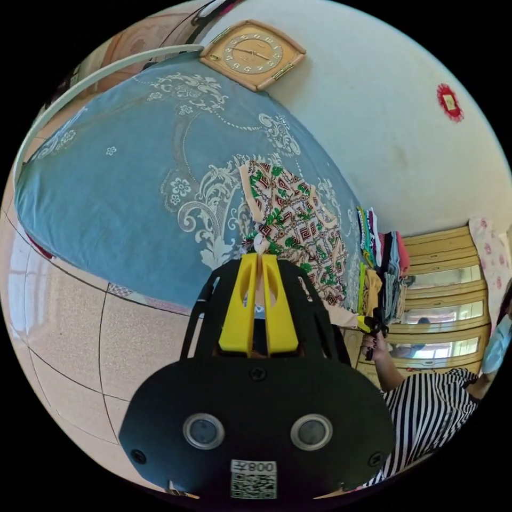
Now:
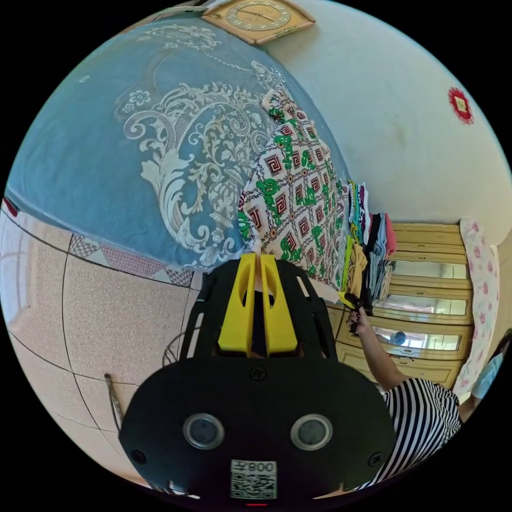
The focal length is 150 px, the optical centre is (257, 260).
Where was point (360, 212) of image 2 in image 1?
[370, 237]
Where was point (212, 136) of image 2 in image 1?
[244, 218]
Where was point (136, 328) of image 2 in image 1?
[172, 357]
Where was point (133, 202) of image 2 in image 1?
[199, 282]
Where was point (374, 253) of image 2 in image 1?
[388, 272]
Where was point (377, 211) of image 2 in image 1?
[388, 230]
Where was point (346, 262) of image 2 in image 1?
[361, 288]
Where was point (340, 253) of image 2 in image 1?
[354, 280]
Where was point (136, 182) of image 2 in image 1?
[199, 267]
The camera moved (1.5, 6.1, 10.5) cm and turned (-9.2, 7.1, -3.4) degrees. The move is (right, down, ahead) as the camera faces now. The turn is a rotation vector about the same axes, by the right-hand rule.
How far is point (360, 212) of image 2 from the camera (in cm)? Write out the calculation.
Same point in image 1: (370, 237)
Lens distortion: too large to triangulate
Depth ≈ 82.1 cm
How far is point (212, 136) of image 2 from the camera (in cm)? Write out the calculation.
Same point in image 1: (244, 218)
Lens distortion: too large to triangulate
Depth ≈ 19.5 cm
